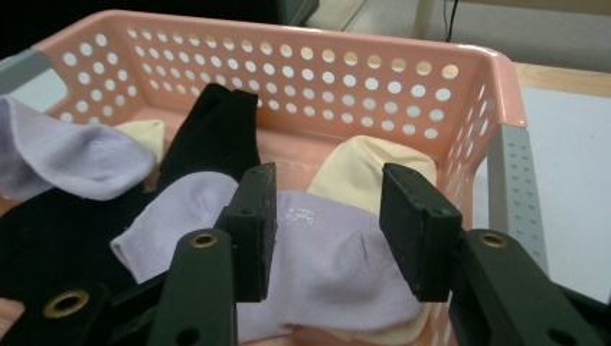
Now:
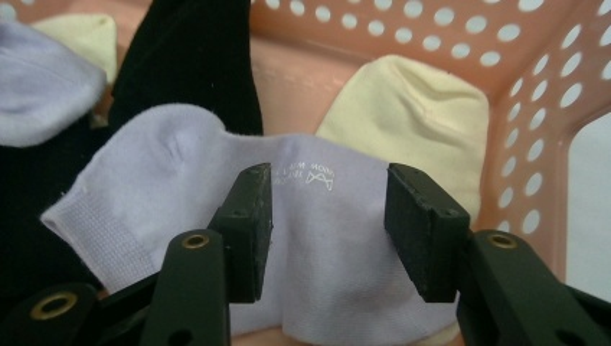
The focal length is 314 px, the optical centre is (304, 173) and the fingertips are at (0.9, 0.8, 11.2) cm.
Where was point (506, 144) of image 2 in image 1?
[447, 191]
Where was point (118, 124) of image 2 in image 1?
[164, 187]
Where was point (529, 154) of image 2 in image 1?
[455, 193]
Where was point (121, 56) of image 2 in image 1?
[167, 146]
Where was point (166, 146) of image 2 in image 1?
[195, 200]
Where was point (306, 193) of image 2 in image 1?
[293, 227]
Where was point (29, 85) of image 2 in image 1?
[109, 163]
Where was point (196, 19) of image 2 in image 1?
[221, 117]
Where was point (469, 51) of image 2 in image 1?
[414, 129]
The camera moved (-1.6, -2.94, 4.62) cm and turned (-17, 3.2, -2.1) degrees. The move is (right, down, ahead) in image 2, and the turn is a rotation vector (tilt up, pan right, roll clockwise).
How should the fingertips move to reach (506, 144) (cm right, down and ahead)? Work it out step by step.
Match in image 1: (447, 191)
Lens distortion: small
Without the rotation = (447, 191) rotated by (17, -3.2, 2.1) degrees = (430, 102)
Shift in x = 430 - 506 = -76 px
Pixels from centre = 430 - 304 = 126 px
Depth = (focal length * move right - pixels from centre * move ahead) / shift = (314 * (-1.6) - 126 * 4.62) / (-76) = (-502.4 - 582.12) / (-76) = -1084.52 / (-76) = 14.3 cm
Right of the camera ~ 9.4 cm
Down from the camera ~ -1.3 cm
From the fingertips = (right, down, depth) - fingertips = (9.4, -1.3, 14.3) - (0.9, 0.8, 11.2) = (8.5, -2.1, 3.1) cm
Between the fingers? no
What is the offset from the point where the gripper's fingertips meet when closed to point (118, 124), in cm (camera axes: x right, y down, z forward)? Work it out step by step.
Match in image 1: (164, 187)
Lens distortion: small
Without the rotation = (164, 187) rotated by (17, -3.2, 2.1) degrees = (138, 85)
Shift in y = 85 - 124 = -39 px
Pixels from centre = 85 - 173 = -88 px
Depth = (focal length * move down - pixels from centre * move ahead) / shift = (314 * (-2.94) - (-88) * 4.62) / (-39) = (-923.16 - (-406.56)) / (-39) = -516.6 / (-39) = 13.2 cm
Right of the camera = (x - centre x) * depth / focal length = (118 - 304) * 13.2 / 314 = -7.8 cm
Down from the camera = (y - centre y) * depth / focal length = (124 - 173) * 13.2 / 314 = -2.1 cm
From the fingertips = (right, down, depth) - fingertips = (-7.8, -2.1, 13.2) - (0.9, 0.8, 11.2) = (-8.7, -2.9, 2.0) cm
Between the fingers? no
